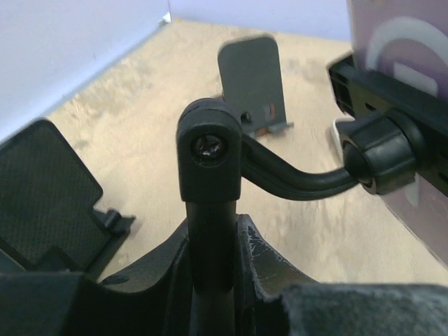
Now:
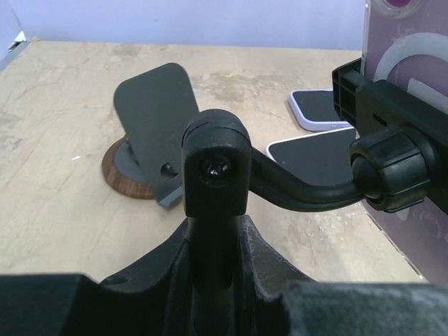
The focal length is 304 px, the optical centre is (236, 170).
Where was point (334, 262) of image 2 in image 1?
[361, 216]
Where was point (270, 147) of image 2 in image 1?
[336, 124]
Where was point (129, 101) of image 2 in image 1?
[227, 60]
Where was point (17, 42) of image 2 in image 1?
[164, 21]
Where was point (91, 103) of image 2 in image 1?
[205, 68]
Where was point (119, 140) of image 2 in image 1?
[218, 96]
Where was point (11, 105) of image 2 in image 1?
[151, 62]
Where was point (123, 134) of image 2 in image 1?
[221, 92]
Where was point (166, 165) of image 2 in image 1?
[245, 114]
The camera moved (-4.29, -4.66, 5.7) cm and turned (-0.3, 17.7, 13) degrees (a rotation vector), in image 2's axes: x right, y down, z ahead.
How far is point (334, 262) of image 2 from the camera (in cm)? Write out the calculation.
Same point in image 1: (361, 216)
Lens distortion: small
With the camera's turn undone = (361, 216) rotated by (0.3, -17.7, -13) degrees = (268, 194)
Parallax in y = 194 − 262 = -68 px
Pixels from centre = 194 − 170 = 24 px
Depth = (focal length × move down − pixels from centre × move ahead) / parallax = (304 × (-4.66) − 24 × 5.7) / (-68) = (-1416.64 − 136.8) / (-68) = -1553.44 / (-68) = 22.8 cm
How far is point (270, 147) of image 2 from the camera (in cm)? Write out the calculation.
Same point in image 1: (336, 124)
Lens distortion: small
With the camera's turn undone = (336, 124) rotated by (0.3, -17.7, -13) degrees = (227, 114)
Parallax in x = 227 − 270 = -43 px
Pixels from centre = 227 − 236 = -9 px
Depth = (focal length × move right − pixels from centre × move ahead) / parallax = (304 × (-4.29) − (-9) × 5.7) / (-43) = (-1304.16 − (-51.3)) / (-43) = -1252.86 / (-43) = 29.1 cm
